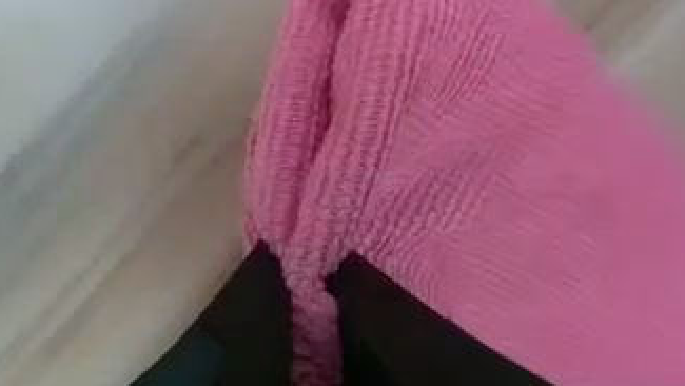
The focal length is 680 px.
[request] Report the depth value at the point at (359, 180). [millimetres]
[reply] 113 millimetres from the camera.
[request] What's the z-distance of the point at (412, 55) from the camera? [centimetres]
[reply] Approximately 11.7 centimetres.
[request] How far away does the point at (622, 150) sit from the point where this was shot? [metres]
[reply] I'd estimate 0.159 metres.
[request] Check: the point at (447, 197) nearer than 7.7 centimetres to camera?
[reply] no
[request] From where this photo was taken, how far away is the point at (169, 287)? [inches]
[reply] It's about 6.0 inches away.
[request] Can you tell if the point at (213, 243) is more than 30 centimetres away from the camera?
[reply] no
